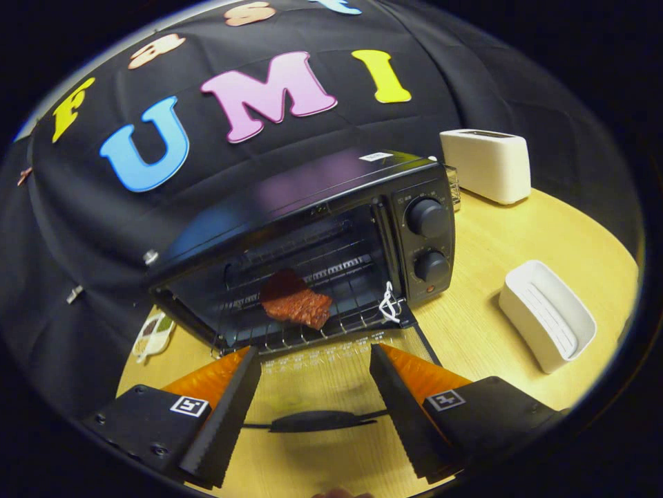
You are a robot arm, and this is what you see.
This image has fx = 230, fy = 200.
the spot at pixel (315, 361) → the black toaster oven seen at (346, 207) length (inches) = 8.1
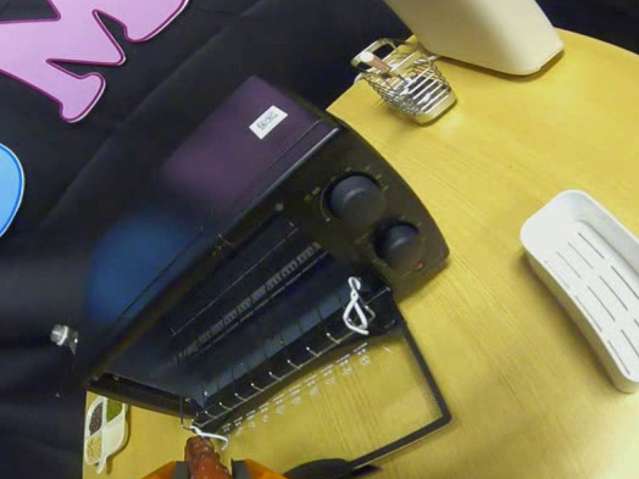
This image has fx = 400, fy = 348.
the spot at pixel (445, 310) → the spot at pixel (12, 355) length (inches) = 37.0
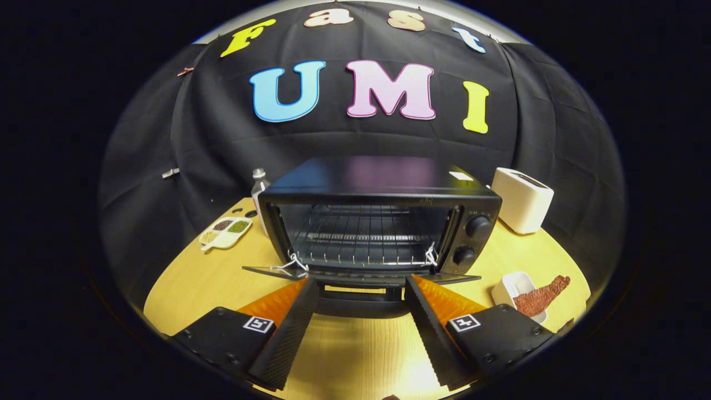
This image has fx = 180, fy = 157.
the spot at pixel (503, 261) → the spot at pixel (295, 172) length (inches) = 18.1
